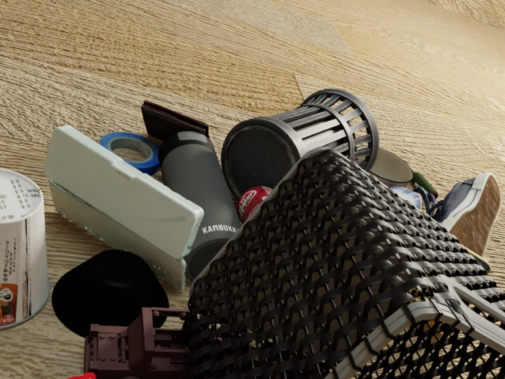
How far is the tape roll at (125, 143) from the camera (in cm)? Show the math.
Edges: (104, 135), (159, 169)
Real size across the line of sight ≈ 9.5 cm
Apparent size = √((159 − 104)² + (169 − 135)²) = 65 px
Focal length ≈ 600 px
Depth = focal length × real size / apparent size = 600 × 9.5 / 65 = 87.7 cm
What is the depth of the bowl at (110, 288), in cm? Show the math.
Edges: (56, 315), (153, 271)
Real size across the line of sight ≈ 11.6 cm
Apparent size = √((153 − 56)² + (315 − 271)²) = 107 px
Depth = focal length × real size / apparent size = 600 × 11.6 / 107 = 65.0 cm
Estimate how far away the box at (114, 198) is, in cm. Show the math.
Edges: (46, 156), (190, 250)
Real size across the line of sight ≈ 19.6 cm
Apparent size = √((190 − 46)² + (250 − 156)²) = 172 px
Depth = focal length × real size / apparent size = 600 × 19.6 / 172 = 68.4 cm
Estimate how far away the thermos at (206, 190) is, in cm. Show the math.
Edges: (177, 132), (209, 262)
Real size across the line of sight ≈ 17.9 cm
Apparent size = √((209 − 177)² + (262 − 132)²) = 134 px
Depth = focal length × real size / apparent size = 600 × 17.9 / 134 = 80.1 cm
